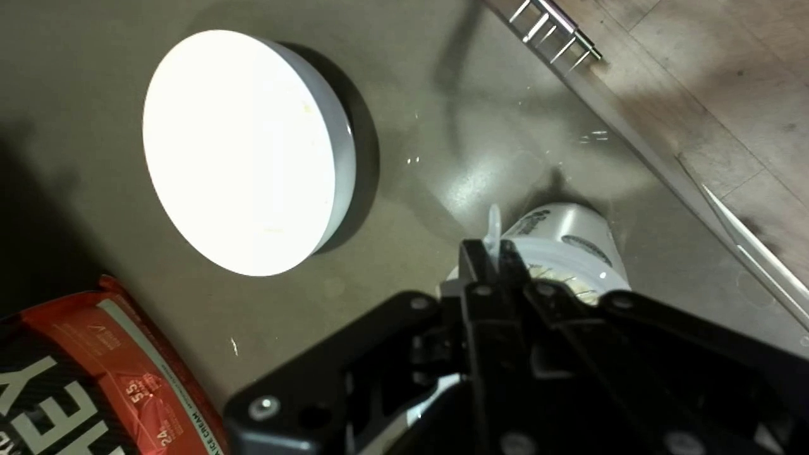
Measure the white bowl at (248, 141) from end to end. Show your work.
Real size ≈ 16.2 cm
Edge pixels: (172, 49), (320, 246)
Size in the image = √((320 - 172)² + (246 - 49)²) = 246 px
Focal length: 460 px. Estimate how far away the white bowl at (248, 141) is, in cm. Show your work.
Depth = focal length · real size / size in the image = 460 · 16.2 / 246 = 30.3 cm
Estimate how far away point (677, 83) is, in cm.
103.1
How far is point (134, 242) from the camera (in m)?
0.49
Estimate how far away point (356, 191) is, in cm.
36.1
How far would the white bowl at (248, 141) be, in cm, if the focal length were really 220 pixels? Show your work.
Depth = focal length · real size / size in the image = 220 · 16.2 / 246 = 14.5 cm
